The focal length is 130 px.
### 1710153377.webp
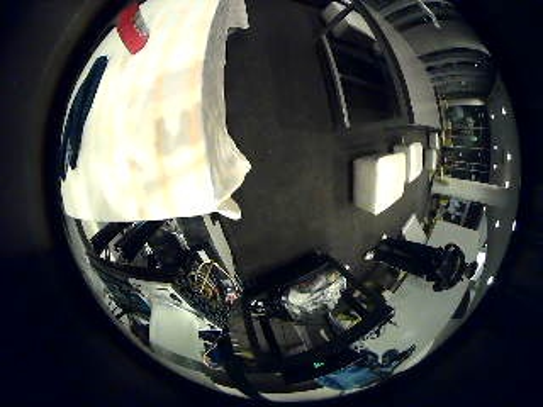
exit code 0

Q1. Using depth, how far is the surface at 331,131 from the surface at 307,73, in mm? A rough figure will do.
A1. 532 millimetres

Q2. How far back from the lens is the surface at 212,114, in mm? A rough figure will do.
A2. 211 millimetres

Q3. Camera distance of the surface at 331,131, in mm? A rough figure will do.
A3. 1022 millimetres

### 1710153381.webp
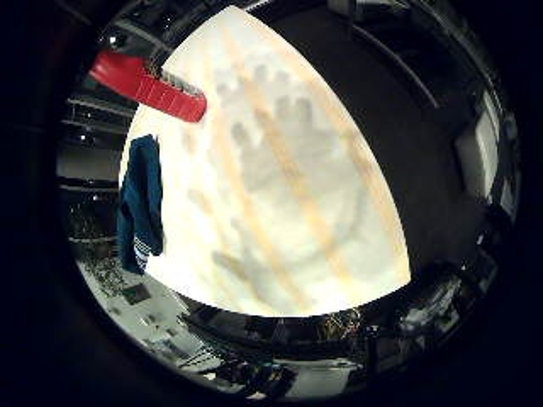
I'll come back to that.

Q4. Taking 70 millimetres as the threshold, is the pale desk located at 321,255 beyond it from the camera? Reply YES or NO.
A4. YES

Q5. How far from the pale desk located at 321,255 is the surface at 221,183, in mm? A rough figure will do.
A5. 143 millimetres

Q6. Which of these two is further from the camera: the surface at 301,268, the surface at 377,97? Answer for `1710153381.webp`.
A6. the surface at 377,97

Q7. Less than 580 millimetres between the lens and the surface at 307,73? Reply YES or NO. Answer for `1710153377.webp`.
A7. NO

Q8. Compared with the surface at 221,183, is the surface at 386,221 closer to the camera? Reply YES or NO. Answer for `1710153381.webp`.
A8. YES

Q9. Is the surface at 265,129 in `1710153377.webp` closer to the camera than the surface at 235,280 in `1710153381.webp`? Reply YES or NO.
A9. NO

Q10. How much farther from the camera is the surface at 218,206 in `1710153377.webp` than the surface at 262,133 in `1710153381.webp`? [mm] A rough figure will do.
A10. 41 millimetres

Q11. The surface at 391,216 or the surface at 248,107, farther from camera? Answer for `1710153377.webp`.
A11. the surface at 391,216

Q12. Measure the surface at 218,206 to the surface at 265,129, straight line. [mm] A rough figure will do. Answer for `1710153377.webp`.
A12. 707 millimetres

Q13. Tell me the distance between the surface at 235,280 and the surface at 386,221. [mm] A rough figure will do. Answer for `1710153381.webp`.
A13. 212 millimetres

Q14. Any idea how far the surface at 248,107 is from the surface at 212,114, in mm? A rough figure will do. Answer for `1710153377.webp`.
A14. 629 millimetres

